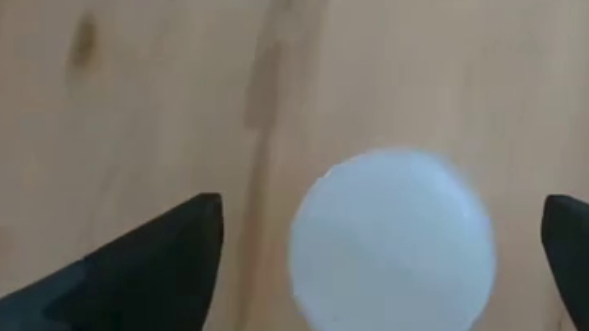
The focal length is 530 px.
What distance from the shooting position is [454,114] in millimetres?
173

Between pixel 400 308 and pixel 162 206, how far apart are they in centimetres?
9.8

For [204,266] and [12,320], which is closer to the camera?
[12,320]

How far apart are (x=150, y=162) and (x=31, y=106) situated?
0.046 meters

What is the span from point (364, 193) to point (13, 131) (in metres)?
0.133

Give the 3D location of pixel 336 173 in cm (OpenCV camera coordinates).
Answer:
(0.9, 0.2, 11.2)

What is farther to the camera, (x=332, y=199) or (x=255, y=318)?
(x=255, y=318)

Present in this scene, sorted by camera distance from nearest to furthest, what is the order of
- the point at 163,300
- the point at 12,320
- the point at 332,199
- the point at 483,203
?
the point at 12,320, the point at 163,300, the point at 332,199, the point at 483,203

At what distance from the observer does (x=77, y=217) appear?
18.1 cm

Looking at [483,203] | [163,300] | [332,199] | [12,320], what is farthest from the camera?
[483,203]

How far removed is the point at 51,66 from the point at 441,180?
0.142 meters

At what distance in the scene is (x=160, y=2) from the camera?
184mm

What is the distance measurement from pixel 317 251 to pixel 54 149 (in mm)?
114

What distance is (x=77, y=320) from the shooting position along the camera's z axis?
63 mm

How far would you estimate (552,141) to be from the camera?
0.170m

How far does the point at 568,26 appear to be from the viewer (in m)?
0.172

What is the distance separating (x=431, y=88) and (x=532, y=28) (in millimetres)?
42

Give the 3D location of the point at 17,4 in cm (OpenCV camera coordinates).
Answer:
(-9.7, -5.7, 18.8)

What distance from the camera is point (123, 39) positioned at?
0.184m

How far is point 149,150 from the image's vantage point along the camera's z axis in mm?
180

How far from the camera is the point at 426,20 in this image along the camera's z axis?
176mm

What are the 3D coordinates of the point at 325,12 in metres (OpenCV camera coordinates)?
(0.011, -0.053, 0.179)
